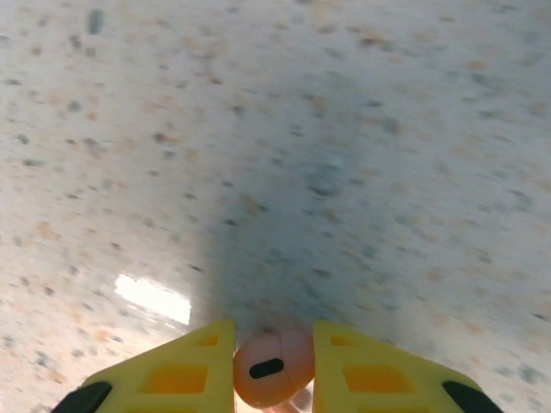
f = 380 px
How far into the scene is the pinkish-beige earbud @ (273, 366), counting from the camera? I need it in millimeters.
87 millimeters
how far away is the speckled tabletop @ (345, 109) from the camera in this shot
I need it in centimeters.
8.6 centimeters
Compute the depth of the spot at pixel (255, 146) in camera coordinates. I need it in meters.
0.089 meters
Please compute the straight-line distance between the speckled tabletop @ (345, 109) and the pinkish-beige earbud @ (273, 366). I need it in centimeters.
6.1 centimeters
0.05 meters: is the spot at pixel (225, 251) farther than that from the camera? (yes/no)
Yes
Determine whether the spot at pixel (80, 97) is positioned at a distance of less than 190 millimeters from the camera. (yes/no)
Yes
